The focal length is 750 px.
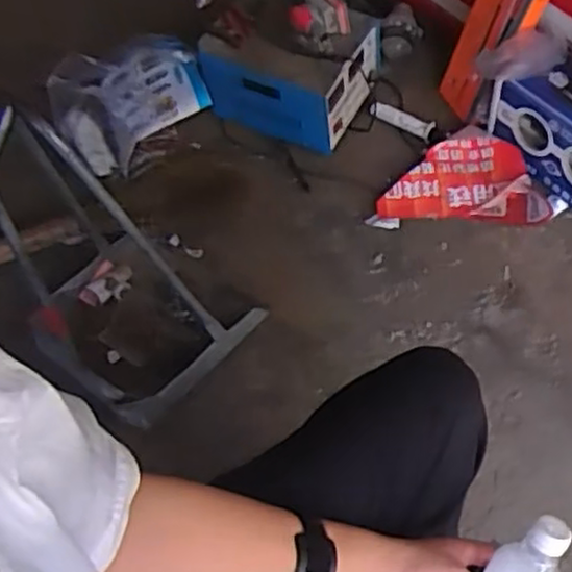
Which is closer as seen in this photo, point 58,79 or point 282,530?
point 282,530

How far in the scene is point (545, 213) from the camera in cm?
143.5

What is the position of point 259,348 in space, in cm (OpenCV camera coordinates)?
(-4.4, 11.1, 134.1)

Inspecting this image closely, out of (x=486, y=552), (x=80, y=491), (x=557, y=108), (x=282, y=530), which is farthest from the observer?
(x=557, y=108)

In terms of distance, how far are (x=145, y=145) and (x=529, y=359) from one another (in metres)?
0.838

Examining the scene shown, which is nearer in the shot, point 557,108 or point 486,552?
point 486,552

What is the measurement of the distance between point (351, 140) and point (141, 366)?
641mm

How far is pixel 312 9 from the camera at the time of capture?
4.756ft

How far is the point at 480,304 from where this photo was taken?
1.345 meters

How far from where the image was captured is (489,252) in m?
1.398

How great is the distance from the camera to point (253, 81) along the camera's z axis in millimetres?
1473

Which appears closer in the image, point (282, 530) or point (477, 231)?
point (282, 530)

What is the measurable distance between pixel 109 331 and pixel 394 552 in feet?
2.905

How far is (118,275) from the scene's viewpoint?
1.423 meters

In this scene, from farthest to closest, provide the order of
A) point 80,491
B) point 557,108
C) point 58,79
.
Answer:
1. point 58,79
2. point 557,108
3. point 80,491

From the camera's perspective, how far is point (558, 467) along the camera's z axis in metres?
1.201

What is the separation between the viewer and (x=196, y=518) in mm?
510

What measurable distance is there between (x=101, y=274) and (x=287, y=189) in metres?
0.390

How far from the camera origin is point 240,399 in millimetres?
1314

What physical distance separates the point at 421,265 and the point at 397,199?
157 millimetres

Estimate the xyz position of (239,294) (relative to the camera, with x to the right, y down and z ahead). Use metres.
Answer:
(-0.083, 0.016, 1.395)

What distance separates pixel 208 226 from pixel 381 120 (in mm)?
435

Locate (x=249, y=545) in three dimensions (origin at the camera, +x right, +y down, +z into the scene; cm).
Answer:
(-2.5, 18.3, 53.2)
